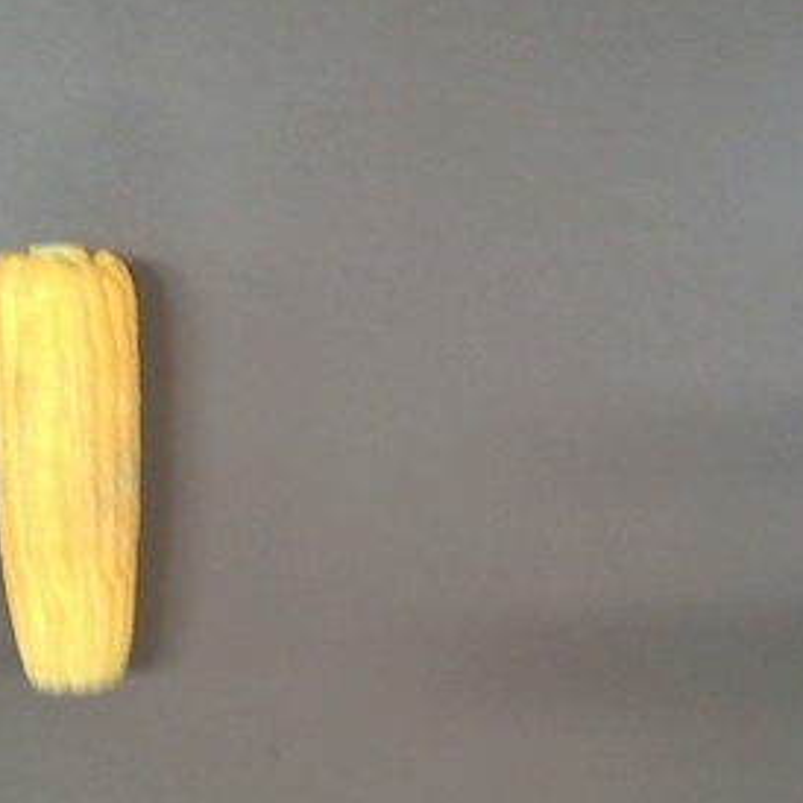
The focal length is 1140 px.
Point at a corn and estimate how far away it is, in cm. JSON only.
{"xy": [60, 303], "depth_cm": 36.8}
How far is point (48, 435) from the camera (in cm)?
37.6
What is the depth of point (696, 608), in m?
0.44
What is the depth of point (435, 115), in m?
0.40
